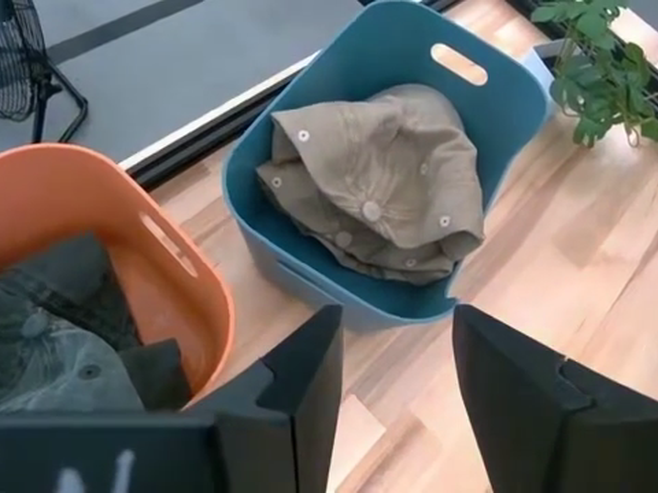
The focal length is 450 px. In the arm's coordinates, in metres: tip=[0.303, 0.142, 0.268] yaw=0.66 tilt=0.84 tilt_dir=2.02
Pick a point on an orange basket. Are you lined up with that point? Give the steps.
Orange basket: at (178, 274)
Where the gripper would land if it went straight down: (295, 429)
Offset right in the image ≈ -0.098 m
Offset up in the image ≈ 0.100 m
Image right, in the arm's axes = (cos(yaw), sin(yaw)) = (cos(0.66), sin(0.66)) = (0.790, 0.613)
Image up, in the arm's axes = (-sin(yaw), cos(yaw)) = (-0.613, 0.790)
Move = offset right × image right + offset up × image up = -0.098 × (0.790, 0.613) + 0.100 × (-0.613, 0.790) = (-0.139, 0.019) m
New position = tip + move = (0.303, 0.142) + (-0.139, 0.019) = (0.164, 0.161) m
Distance to move = √((-0.139)² + 0.019²) = 0.140 m
Lined up (within 0.02 m)? 0.140 ≥ 0.02, so no
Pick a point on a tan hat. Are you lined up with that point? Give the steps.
Tan hat: at (377, 178)
Where the gripper would land if it went straight down: (295, 429)
Offset right in the image ≈ 0.042 m
Offset up in the image ≈ 0.174 m
Image right, in the arm's axes = (cos(yaw), sin(yaw)) = (cos(0.66), sin(0.66)) = (0.790, 0.613)
Image up, in the arm's axes = (-sin(yaw), cos(yaw)) = (-0.613, 0.790)
Move = offset right × image right + offset up × image up = 0.042 × (0.790, 0.613) + 0.174 × (-0.613, 0.790) = (-0.073, 0.163) m
New position = tip + move = (0.303, 0.142) + (-0.073, 0.163) = (0.230, 0.305) m
Distance to move = √((-0.073)² + 0.163²) = 0.179 m
Lined up (within 0.02 m)? 0.179 ≥ 0.02, so no
